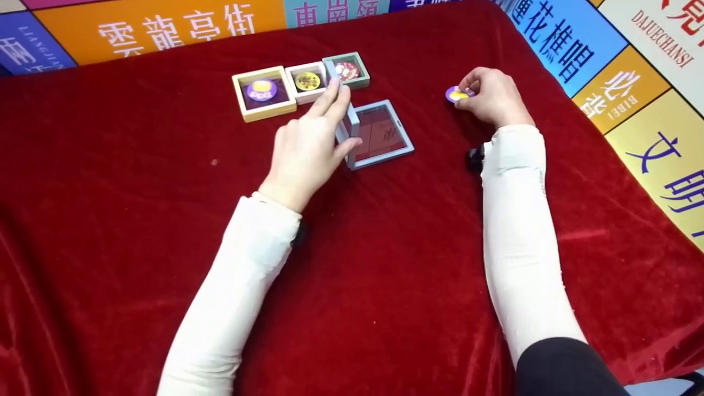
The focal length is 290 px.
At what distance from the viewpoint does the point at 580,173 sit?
0.477 m

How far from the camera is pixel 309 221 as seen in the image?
1.357 feet

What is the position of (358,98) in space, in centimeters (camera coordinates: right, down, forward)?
(2.4, -18.7, 52.3)

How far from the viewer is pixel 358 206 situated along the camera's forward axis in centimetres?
42.9

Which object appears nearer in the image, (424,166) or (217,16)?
(424,166)

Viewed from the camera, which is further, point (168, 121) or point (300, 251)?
point (168, 121)

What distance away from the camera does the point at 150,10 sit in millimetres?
501

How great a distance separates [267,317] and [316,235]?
0.122 metres

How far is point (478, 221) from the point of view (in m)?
0.427

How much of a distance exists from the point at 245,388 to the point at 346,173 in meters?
0.307

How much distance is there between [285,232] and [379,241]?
15.6cm

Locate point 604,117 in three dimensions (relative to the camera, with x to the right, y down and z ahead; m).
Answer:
(0.502, -0.165, 0.560)

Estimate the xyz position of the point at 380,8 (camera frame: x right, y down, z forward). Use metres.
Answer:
(0.075, -0.414, 0.616)

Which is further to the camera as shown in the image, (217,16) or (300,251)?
(217,16)

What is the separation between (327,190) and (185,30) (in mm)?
421

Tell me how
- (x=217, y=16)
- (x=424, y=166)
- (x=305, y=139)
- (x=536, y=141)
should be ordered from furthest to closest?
1. (x=217, y=16)
2. (x=424, y=166)
3. (x=536, y=141)
4. (x=305, y=139)

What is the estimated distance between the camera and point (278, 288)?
0.375 m

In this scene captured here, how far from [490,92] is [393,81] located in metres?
0.181

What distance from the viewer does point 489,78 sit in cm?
42.7

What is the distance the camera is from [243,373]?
335 mm

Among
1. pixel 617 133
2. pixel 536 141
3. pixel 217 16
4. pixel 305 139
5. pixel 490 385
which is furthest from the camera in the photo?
pixel 617 133

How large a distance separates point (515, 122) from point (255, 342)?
1.426ft

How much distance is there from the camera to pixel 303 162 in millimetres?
308
